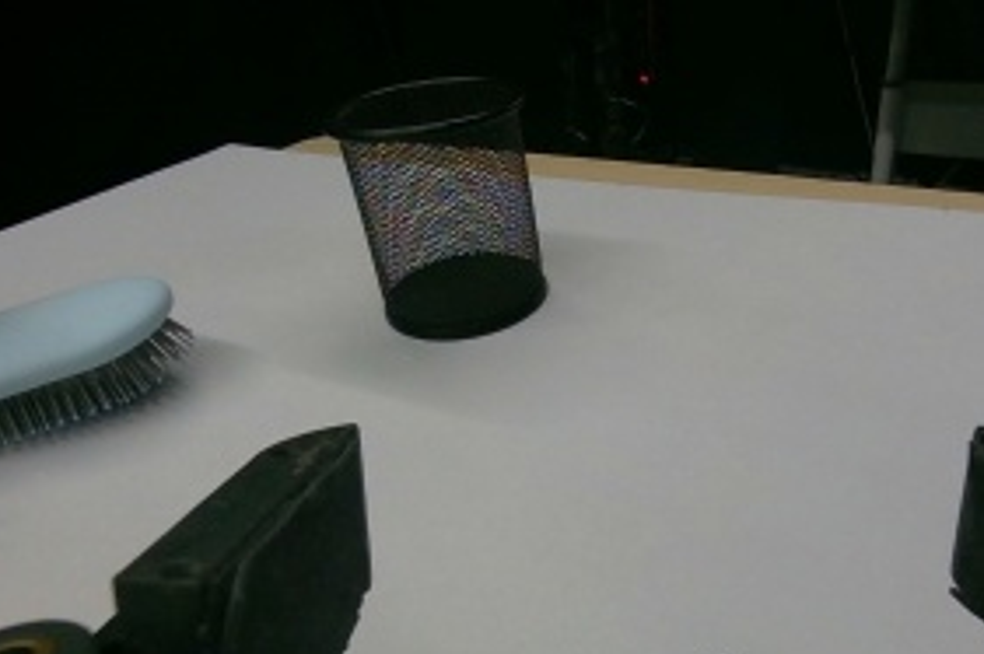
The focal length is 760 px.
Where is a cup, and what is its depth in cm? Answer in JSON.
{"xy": [428, 134], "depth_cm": 30.1}
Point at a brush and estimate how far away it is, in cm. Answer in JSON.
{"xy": [61, 358], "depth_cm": 30.4}
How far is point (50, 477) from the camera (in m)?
0.30
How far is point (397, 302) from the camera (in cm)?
35.9
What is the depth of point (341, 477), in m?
0.09
